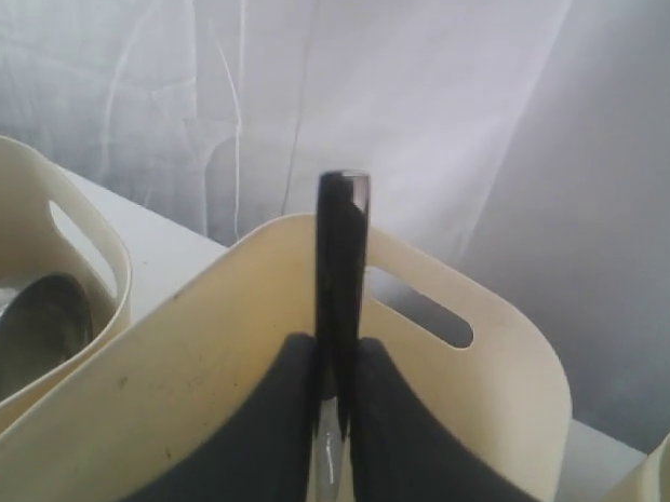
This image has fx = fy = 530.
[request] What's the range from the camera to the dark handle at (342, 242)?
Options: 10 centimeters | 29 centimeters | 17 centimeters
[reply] 10 centimeters
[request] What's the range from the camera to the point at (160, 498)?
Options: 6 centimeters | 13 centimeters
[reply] 6 centimeters
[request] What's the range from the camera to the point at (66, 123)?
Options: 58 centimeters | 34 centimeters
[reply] 58 centimeters
